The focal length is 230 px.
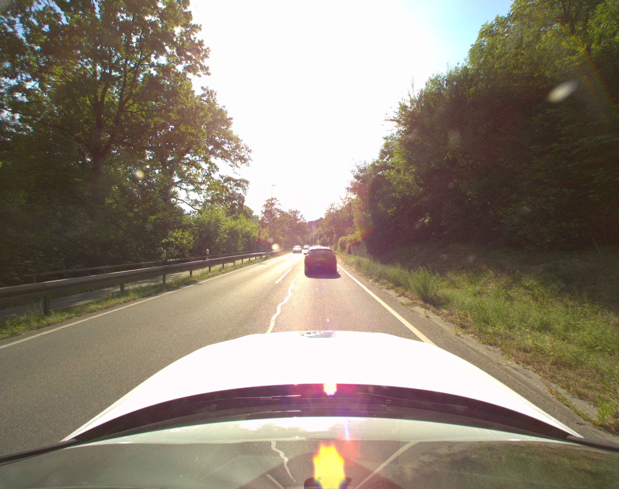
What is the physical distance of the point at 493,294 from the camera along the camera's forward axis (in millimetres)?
5712

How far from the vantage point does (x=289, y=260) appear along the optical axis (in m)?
23.8

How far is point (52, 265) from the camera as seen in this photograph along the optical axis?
802cm

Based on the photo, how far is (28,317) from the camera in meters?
4.88

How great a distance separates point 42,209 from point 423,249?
15640 mm

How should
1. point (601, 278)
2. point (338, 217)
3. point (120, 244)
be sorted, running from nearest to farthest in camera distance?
point (601, 278)
point (120, 244)
point (338, 217)

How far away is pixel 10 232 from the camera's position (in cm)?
704

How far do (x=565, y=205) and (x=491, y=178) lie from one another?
6.40 ft

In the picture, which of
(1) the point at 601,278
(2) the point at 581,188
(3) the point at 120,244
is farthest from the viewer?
(3) the point at 120,244

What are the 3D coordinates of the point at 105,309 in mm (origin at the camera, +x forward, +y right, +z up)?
(5801, -5227, -1632)

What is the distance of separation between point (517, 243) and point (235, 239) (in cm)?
2362

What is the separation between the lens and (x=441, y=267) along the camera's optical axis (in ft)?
29.5

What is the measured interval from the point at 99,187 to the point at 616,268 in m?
19.3

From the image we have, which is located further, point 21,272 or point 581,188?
point 21,272

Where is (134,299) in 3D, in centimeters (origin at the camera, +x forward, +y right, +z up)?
(689, -534, -165)

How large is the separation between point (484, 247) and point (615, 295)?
17.3 feet

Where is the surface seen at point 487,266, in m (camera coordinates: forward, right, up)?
(7.07, 5.29, -0.69)

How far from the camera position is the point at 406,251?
13.6m

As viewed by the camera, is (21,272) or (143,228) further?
(143,228)

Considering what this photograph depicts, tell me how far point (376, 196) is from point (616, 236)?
39.6 ft

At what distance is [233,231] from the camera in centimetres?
2533

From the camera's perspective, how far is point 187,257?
16119 millimetres

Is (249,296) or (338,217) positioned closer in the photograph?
(249,296)
